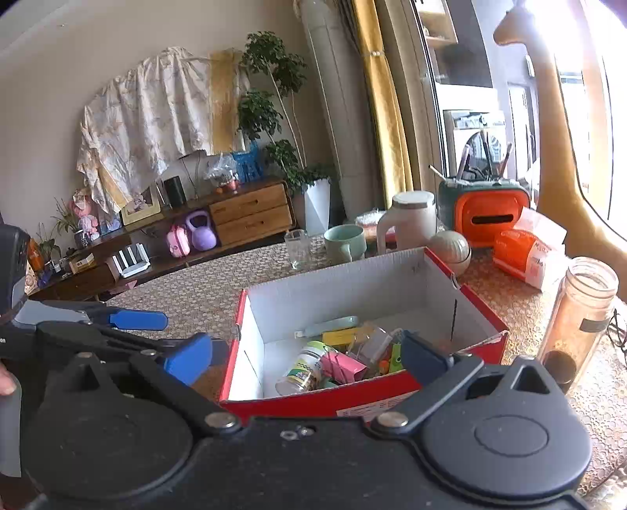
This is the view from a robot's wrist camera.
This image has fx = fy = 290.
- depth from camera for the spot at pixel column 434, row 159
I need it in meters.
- 1.57m
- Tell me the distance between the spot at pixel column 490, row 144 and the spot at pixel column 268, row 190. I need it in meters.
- 1.60m
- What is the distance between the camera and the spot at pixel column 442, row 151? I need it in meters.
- 1.53m
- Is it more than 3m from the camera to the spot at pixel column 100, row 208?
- no
